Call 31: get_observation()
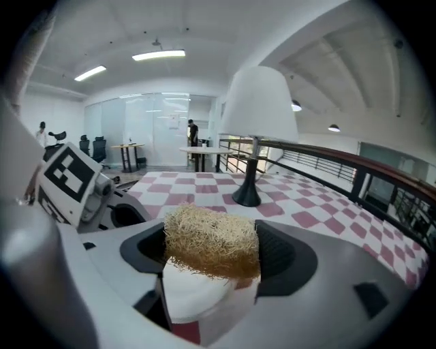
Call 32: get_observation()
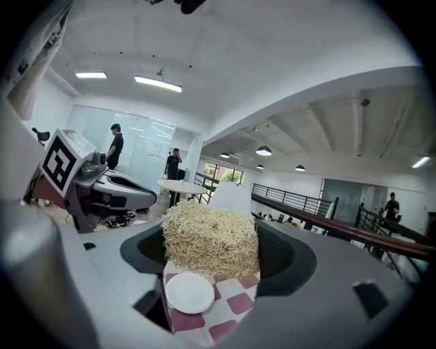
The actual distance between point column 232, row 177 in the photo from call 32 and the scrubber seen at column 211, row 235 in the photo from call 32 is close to 6.9 meters.
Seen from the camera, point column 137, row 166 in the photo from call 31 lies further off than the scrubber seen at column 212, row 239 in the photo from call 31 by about 2.8 meters.
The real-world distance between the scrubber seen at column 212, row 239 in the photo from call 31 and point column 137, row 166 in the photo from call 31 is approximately 3.8 meters.
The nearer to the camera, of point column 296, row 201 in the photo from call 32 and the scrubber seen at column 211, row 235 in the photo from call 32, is the scrubber seen at column 211, row 235 in the photo from call 32.
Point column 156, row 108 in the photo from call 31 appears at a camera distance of 2.7 meters.
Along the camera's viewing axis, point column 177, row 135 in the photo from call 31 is 3.2 meters out.
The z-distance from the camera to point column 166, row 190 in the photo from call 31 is 0.3 meters.
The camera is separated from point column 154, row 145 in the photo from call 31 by 3.1 meters.
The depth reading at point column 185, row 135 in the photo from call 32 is 3.9 meters.
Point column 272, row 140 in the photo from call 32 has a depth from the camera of 5.0 meters.
